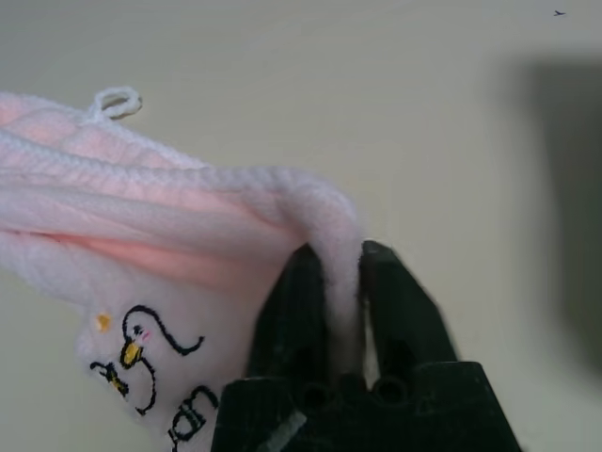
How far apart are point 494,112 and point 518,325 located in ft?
0.384

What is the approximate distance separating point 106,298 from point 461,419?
150mm

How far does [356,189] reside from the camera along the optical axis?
0.179 metres

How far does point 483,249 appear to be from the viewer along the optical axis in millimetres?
160

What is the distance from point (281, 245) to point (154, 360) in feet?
0.228

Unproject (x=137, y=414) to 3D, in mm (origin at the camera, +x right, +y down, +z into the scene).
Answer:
(-62, 74, 145)

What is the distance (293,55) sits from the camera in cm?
23.4

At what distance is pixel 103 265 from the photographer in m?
0.168

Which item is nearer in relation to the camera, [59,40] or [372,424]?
[372,424]

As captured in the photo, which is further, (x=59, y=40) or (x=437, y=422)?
(x=59, y=40)

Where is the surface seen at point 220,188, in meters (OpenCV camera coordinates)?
(-0.032, -0.016, 0.159)

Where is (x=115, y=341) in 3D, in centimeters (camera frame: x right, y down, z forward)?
(-7.6, 4.8, 15.4)

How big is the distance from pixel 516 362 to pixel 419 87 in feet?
0.498

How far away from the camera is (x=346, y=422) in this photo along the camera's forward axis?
62mm

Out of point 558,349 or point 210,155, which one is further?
point 210,155

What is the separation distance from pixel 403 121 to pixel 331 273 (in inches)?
4.49

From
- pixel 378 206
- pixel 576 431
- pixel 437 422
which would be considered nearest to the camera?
pixel 437 422

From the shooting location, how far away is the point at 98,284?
6.47 inches

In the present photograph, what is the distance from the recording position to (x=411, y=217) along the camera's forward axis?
0.170m

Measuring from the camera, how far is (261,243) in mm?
155

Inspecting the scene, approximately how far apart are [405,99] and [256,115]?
0.279 ft

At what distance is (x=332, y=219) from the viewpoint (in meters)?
0.131

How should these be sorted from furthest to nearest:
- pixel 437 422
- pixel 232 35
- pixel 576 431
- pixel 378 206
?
1. pixel 232 35
2. pixel 378 206
3. pixel 576 431
4. pixel 437 422
